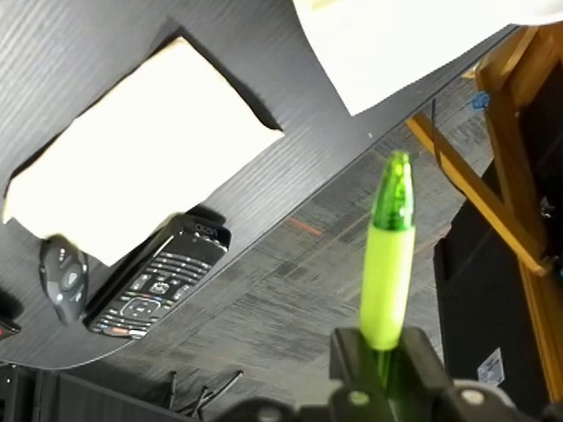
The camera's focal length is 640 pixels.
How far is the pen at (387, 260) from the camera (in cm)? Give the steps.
True size ≈ 4.9 cm
Edges: (378, 351), (400, 151)
Size in pixels = √((400 − 378)² + (351 − 151)²) = 201 px
Distance from the camera = focal length × true size / size in pixels = 640 × 4.9 / 201 = 15.6 cm
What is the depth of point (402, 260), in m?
0.150
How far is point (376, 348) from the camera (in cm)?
16.0
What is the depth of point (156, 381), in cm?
245.4
